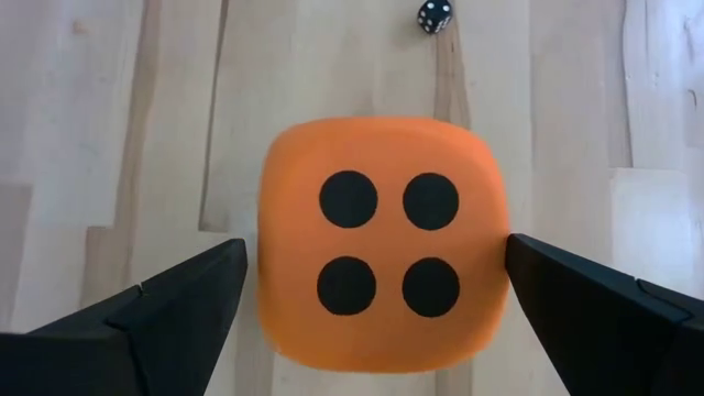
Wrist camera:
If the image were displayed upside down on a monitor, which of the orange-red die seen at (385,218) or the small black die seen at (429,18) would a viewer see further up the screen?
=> The orange-red die
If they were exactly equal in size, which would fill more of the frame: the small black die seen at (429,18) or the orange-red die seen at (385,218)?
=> The orange-red die
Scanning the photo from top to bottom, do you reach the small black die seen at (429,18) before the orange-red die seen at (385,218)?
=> Yes
